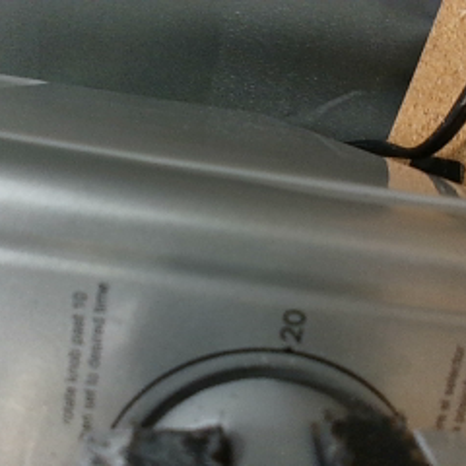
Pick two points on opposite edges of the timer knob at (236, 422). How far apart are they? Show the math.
True size ≈ 1.9 cm
Opposite edges: (158, 422), (311, 422)
Apparent size = 311 - 158 = 153 px
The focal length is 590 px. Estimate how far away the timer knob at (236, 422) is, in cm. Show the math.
Distance = focal length · true size / apparent size = 590 · 1.9 / 153 = 7.3 cm
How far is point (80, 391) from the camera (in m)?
0.074
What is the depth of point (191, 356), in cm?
7.3
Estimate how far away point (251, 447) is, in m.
0.074
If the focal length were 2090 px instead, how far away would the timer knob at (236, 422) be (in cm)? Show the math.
Distance = focal length · true size / apparent size = 2090 · 1.9 / 153 = 26.0 cm
